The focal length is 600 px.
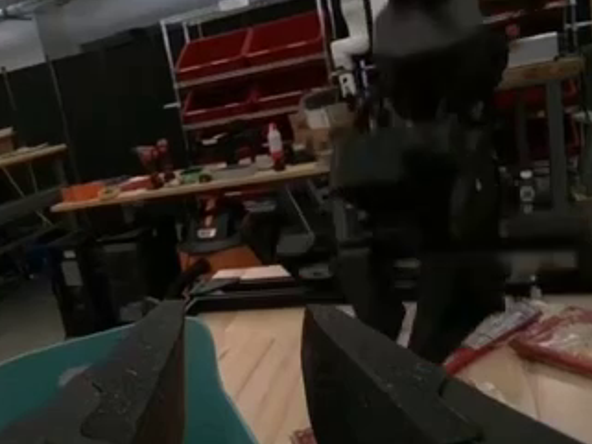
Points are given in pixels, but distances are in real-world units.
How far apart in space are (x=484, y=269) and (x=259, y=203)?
3210mm

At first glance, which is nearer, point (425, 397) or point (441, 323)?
point (425, 397)

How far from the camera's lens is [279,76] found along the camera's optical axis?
3.75 metres

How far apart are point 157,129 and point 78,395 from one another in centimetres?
431.6

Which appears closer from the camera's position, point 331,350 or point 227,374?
point 331,350

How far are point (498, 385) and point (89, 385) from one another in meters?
0.53

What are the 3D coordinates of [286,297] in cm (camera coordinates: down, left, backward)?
(10.2, 1.5, -81.0)

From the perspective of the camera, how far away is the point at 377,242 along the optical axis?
36.6 cm

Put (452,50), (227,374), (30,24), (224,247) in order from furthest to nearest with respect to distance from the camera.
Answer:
1. (30,24)
2. (224,247)
3. (227,374)
4. (452,50)

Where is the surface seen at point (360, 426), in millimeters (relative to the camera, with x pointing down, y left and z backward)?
(27, -8, -81)

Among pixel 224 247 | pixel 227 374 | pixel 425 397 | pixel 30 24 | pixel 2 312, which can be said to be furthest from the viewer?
pixel 30 24

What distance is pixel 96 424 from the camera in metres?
0.06

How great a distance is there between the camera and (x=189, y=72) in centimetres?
384.0

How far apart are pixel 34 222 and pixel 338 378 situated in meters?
4.52

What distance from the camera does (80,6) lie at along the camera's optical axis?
16.886 feet

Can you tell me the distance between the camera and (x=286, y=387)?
597mm

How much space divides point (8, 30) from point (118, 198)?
2.90 metres

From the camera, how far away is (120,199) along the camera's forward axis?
3324 mm

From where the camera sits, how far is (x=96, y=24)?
5.17 m

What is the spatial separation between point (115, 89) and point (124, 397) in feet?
14.89

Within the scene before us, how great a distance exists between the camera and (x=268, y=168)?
129.92 inches

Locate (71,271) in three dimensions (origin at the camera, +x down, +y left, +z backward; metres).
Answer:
(0.293, 1.321, -3.352)

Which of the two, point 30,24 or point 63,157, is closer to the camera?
point 63,157
